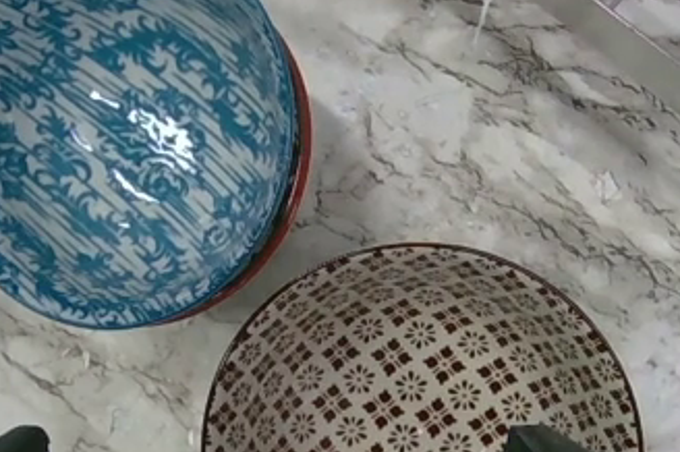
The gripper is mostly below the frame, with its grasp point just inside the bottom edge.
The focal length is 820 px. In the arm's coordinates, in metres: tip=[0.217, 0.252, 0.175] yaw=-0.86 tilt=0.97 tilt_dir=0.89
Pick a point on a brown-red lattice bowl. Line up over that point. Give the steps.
Brown-red lattice bowl: at (423, 450)
Where the gripper would land: (375, 418)
Gap right in the picture ≈ 0.015 m
Gap up in the picture ≈ -0.010 m
Picture right, in the arm's axes = (cos(yaw), sin(yaw)) = (cos(-0.86), sin(-0.86)) = (0.652, -0.758)
Picture up, in the arm's axes = (-sin(yaw), cos(yaw)) = (0.758, 0.652)
Move = gap right × picture right + gap up × picture up = 0.015 × (0.652, -0.758) + (-0.010) × (0.758, 0.652) = (0.002, -0.018) m
New position = tip + move = (0.217, 0.252) + (0.002, -0.018) = (0.219, 0.234) m
Length of the move = √(0.002² + (-0.018)²) = 0.018 m
Lined up already (within 0.02 m)? 0.018 < 0.02, so yes
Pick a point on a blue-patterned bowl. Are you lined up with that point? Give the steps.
Blue-patterned bowl: at (112, 119)
Where the gripper would land: (375, 418)
Gap right in the picture ≈ -0.090 m
Gap up in the picture ≈ 0.104 m
Picture right, in the arm's axes = (cos(yaw), sin(yaw)) = (cos(-0.86), sin(-0.86)) = (0.652, -0.758)
Picture up, in the arm's axes = (-sin(yaw), cos(yaw)) = (0.758, 0.652)
Move = gap right × picture right + gap up × picture up = -0.090 × (0.652, -0.758) + 0.104 × (0.758, 0.652) = (0.020, 0.136) m
New position = tip + move = (0.217, 0.252) + (0.020, 0.136) = (0.237, 0.388) m
Length of the move = √(0.020² + 0.136²) = 0.137 m
Lined up (within 0.02 m)? 0.137 ≥ 0.02, so no
